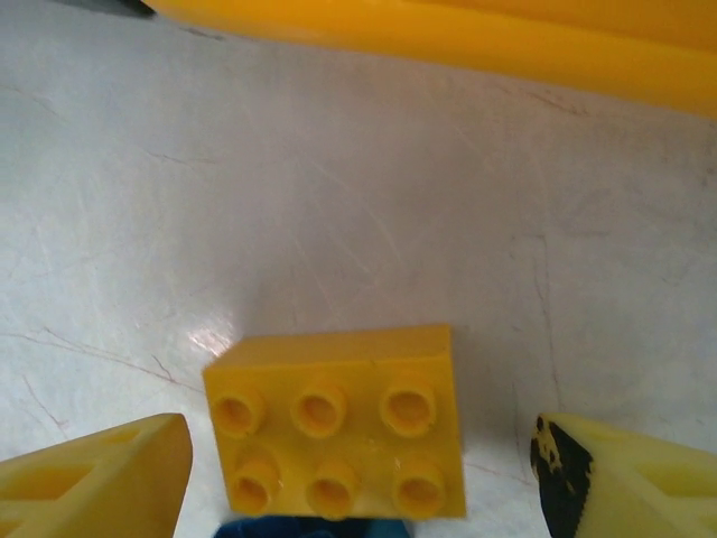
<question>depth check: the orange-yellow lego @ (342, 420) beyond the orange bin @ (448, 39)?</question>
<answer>yes</answer>
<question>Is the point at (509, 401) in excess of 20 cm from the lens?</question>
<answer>no</answer>
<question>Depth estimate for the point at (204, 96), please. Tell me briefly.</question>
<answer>9.4 cm.</answer>
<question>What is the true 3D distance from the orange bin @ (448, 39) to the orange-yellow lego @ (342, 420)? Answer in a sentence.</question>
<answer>It comes to 6.2 cm.</answer>
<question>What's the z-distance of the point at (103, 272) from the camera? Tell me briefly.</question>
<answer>Roughly 10.8 cm.</answer>
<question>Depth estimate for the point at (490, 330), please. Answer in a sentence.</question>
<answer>It's 9.1 cm away.</answer>
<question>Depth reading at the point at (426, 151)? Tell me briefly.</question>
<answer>Around 8.7 cm.</answer>
